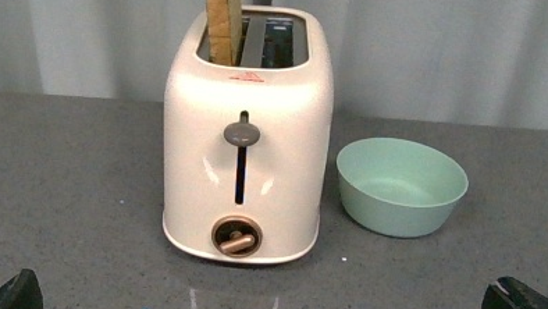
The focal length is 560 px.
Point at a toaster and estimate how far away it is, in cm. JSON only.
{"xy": [246, 125], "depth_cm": 37.0}
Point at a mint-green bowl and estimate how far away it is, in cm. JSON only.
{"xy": [401, 188], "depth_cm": 57.1}
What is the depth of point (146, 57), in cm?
73.0
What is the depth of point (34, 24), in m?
0.705
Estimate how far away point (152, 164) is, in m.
0.610
